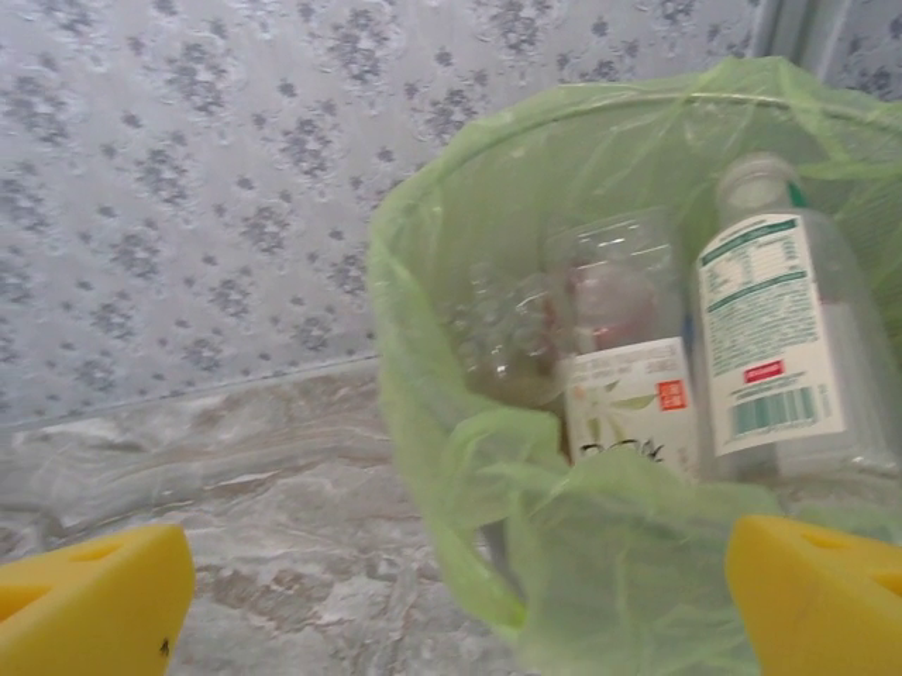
Measured from the camera, what are the coordinates of the plastic bottle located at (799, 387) along x right, y down, z forward? Please use millimetres. -> (111, 16, 174)
